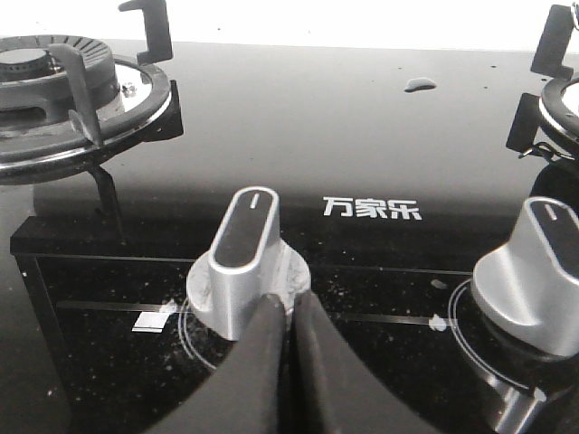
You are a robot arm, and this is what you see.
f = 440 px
From the camera's viewpoint, the closer of the spot at (286, 298) and the spot at (278, 36) is the spot at (286, 298).
From the camera's viewpoint, the closer of the spot at (501, 364) and the spot at (400, 295) is the spot at (501, 364).
From the camera's viewpoint, the closer of the spot at (336, 250) and the spot at (486, 332) is the spot at (486, 332).
The estimated depth of the spot at (21, 389) from the camera is 5.6 in.
A straight line from the spot at (501, 364) to the spot at (486, 332) would be 0.5 in long.
